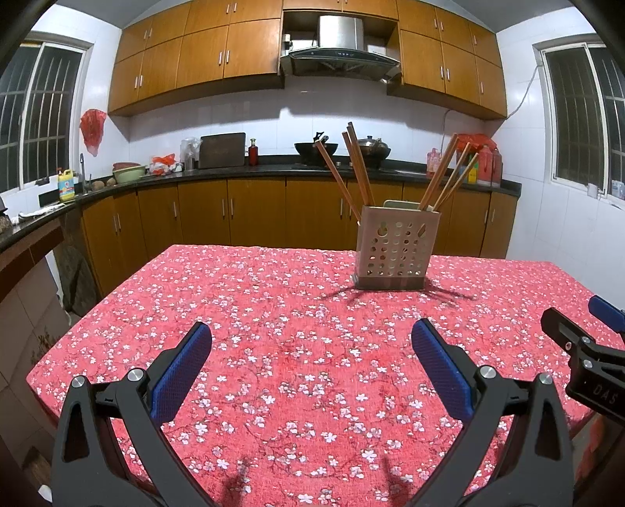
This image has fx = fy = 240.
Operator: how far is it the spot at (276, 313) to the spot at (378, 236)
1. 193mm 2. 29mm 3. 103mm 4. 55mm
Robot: 1
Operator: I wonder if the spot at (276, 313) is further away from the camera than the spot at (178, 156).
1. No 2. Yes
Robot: 1
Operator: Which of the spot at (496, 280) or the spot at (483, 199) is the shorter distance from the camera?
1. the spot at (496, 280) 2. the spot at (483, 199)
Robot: 1
